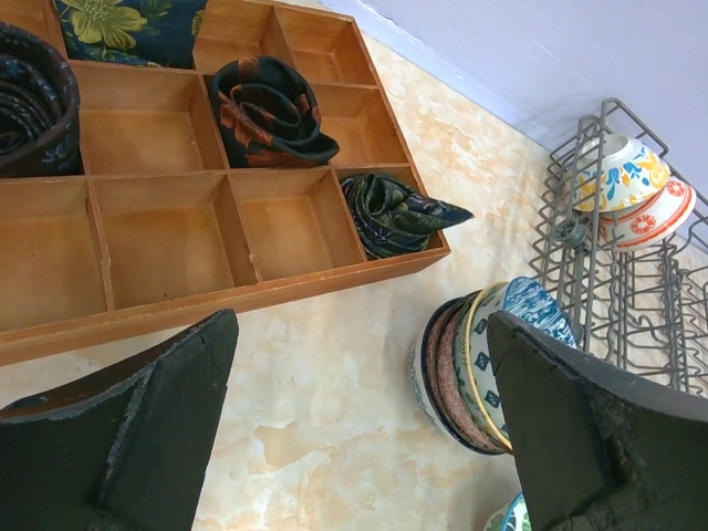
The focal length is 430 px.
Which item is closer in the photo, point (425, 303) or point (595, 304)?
point (425, 303)

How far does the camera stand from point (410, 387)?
360 mm

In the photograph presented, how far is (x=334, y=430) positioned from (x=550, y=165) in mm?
488

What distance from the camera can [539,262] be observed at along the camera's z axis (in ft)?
1.675

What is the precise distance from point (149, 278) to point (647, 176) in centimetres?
53.3

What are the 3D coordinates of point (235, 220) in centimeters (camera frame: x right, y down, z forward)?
(-8.5, -3.1, 29.6)

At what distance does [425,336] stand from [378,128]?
0.213 m

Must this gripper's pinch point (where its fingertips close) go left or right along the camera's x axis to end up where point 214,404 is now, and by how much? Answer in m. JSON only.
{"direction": "left", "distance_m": 0.045}

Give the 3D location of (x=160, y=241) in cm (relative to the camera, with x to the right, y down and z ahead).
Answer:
(-13.9, -1.7, 30.0)

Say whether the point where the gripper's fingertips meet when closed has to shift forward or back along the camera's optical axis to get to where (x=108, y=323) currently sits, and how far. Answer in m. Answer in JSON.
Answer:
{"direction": "forward", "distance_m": 0.078}

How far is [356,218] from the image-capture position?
0.338 meters

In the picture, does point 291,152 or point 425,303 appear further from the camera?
point 425,303

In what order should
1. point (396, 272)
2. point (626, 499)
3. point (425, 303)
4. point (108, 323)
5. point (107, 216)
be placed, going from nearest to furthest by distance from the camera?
point (626, 499)
point (108, 323)
point (107, 216)
point (396, 272)
point (425, 303)

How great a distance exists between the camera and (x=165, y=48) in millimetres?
297

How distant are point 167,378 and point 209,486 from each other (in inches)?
7.86

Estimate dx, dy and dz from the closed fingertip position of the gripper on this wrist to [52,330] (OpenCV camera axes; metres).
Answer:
(-0.154, 0.013, 0.063)

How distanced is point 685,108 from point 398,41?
39.9 cm

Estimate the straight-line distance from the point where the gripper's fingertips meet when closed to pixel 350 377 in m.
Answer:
0.199

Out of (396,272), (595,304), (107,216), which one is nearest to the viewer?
(107,216)

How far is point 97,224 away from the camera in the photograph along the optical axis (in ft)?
0.793

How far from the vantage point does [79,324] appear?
21.8 cm

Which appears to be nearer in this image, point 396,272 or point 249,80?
point 249,80

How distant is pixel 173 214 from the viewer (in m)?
0.311

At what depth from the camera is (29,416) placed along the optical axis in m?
0.067

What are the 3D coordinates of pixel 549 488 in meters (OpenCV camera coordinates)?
(0.043, 0.051, 0.098)

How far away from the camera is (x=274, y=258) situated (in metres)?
0.339

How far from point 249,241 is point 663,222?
0.484 metres
